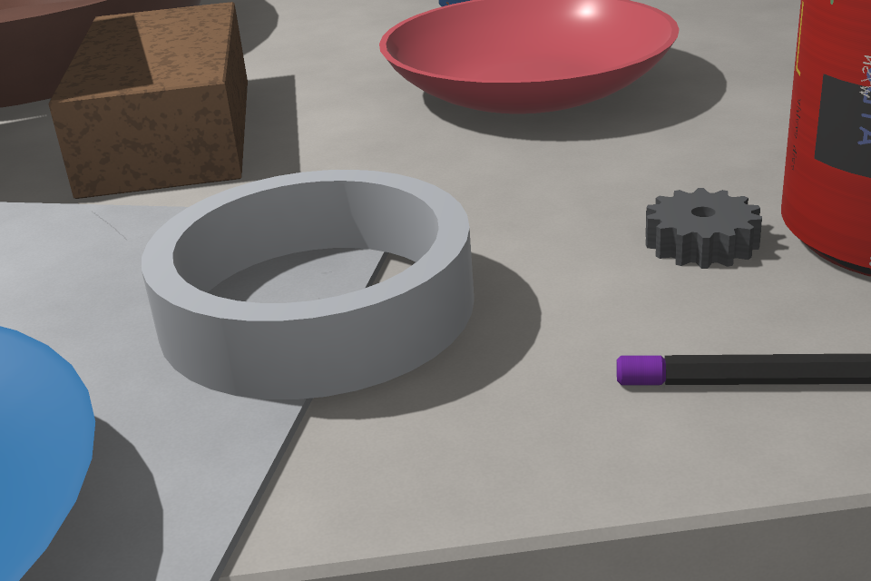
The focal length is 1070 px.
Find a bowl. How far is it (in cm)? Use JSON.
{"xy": [528, 51], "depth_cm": 50.8}
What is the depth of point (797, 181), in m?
0.321
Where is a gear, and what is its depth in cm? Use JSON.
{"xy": [703, 228], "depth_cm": 32.7}
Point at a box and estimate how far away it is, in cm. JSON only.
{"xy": [153, 102], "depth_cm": 39.4}
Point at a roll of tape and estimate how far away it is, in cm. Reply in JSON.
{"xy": [321, 329], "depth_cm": 26.8}
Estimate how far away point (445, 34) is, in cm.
50.6
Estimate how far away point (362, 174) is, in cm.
34.1
